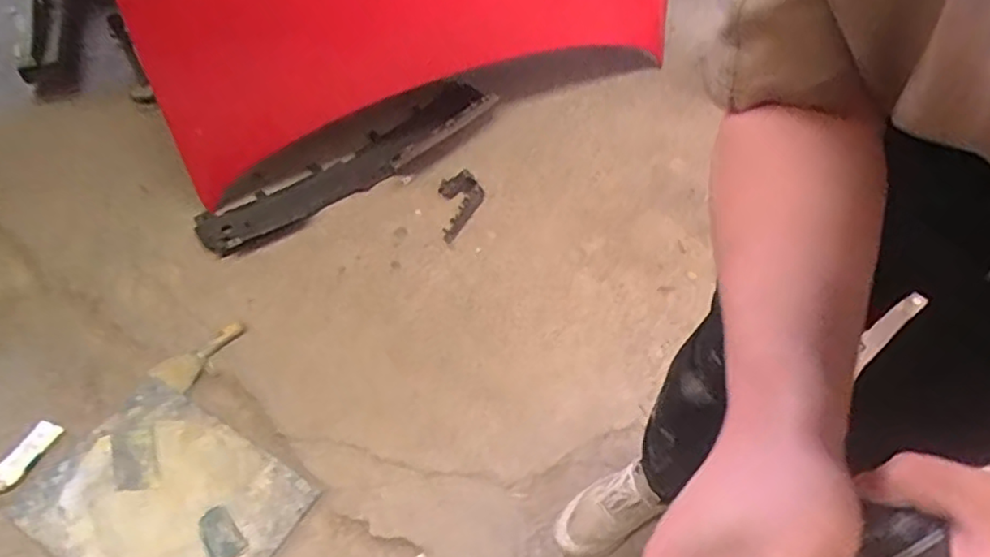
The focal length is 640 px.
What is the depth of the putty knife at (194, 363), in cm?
132.4
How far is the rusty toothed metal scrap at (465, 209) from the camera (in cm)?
160.4
